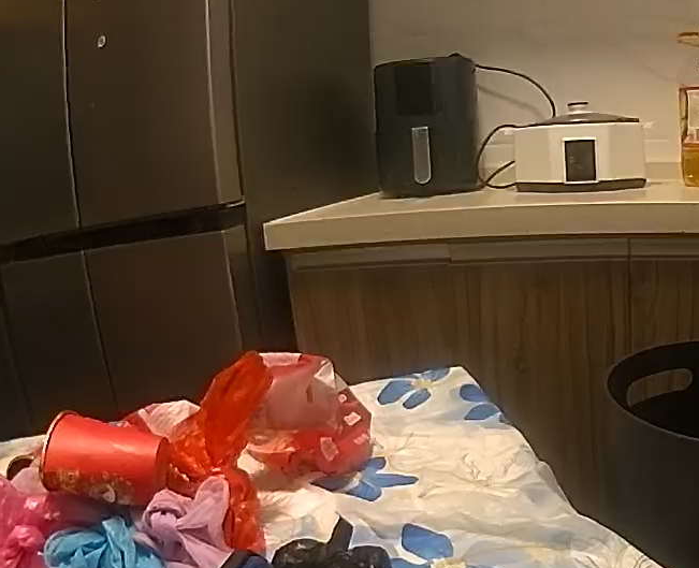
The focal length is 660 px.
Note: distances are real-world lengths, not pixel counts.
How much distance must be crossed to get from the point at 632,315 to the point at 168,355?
0.845 meters

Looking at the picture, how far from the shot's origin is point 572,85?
4.827 ft

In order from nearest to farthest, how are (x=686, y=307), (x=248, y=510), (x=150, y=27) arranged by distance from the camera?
(x=248, y=510), (x=686, y=307), (x=150, y=27)

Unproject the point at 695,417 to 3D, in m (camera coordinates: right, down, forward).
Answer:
(0.312, 0.119, 0.538)

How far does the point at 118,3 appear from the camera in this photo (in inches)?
44.40

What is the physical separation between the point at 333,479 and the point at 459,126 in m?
1.033

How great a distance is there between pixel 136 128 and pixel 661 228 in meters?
0.919

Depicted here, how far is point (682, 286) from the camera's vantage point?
3.135 feet

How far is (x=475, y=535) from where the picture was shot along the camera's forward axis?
1.407 ft

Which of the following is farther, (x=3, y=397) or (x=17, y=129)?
(x=3, y=397)

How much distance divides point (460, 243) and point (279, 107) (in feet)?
1.528

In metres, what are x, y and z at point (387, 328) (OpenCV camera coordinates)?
(0.067, 0.078, 1.187)

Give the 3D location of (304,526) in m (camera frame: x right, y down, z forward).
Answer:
(-0.038, 0.171, 0.460)

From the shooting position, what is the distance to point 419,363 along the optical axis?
1176 millimetres

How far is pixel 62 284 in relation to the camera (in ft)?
4.374

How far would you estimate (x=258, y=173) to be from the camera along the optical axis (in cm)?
122.2

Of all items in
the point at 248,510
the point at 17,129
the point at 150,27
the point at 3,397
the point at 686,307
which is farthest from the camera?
the point at 3,397

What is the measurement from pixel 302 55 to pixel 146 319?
0.608 metres

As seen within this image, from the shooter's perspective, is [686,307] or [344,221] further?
[344,221]

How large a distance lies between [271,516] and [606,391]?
27.0 cm

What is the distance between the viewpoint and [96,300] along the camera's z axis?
1.295m

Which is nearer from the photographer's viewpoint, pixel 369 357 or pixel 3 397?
pixel 369 357

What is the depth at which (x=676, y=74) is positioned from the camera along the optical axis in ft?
4.474
